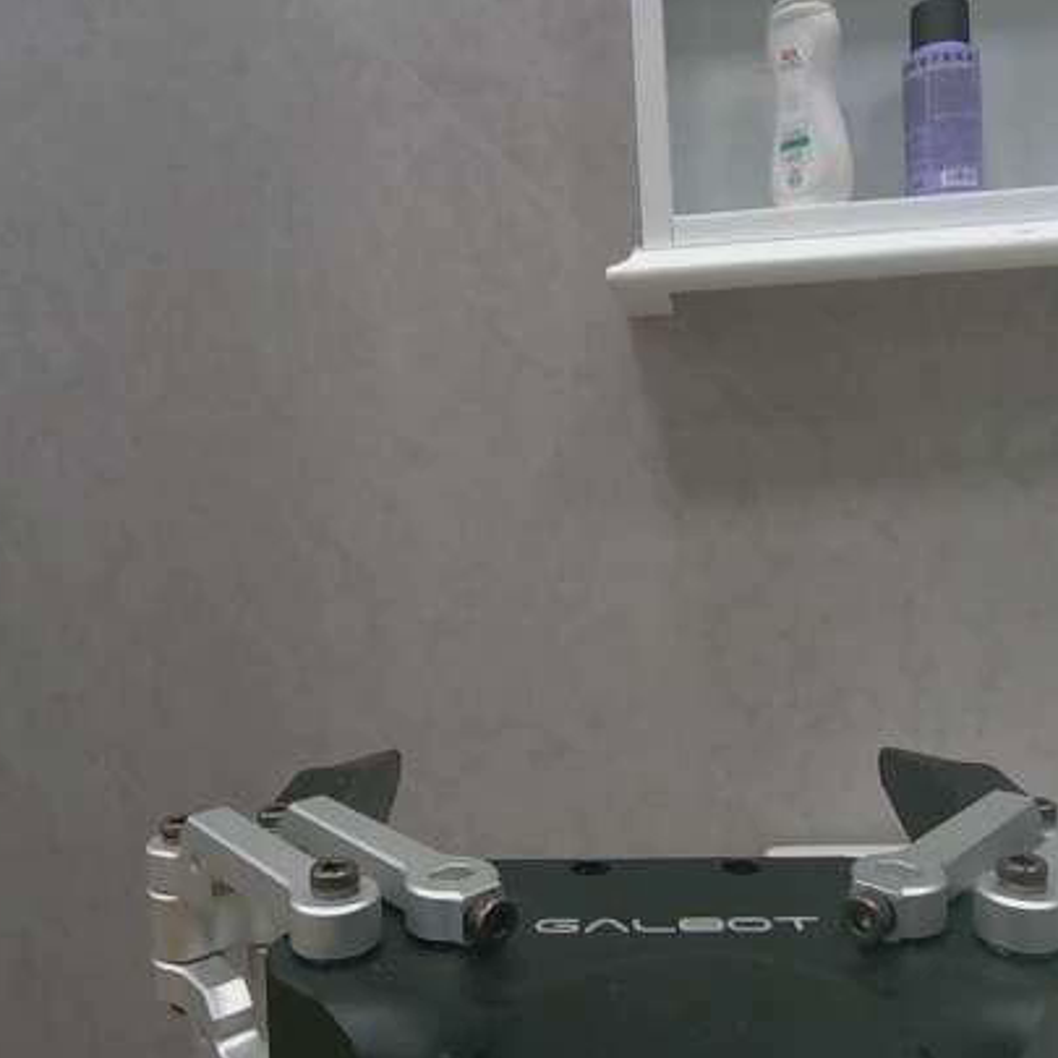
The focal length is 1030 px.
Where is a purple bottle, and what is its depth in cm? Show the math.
Pixel: (941, 69)
Edges: (904, 96), (980, 94)
Size in pixels = sqrt((980 - 904)^2 + (96 - 94)^2) = 76 px
Real size ≈ 4.2 cm
Distance from the camera = focal length * real size / size in pixels = 1030 * 4.2 / 76 = 56.9 cm
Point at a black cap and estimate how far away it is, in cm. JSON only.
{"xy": [941, 16], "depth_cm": 59.0}
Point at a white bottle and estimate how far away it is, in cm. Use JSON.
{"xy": [803, 43], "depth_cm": 57.7}
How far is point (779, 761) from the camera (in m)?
0.698
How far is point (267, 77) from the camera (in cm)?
70.3
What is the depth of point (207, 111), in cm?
71.1
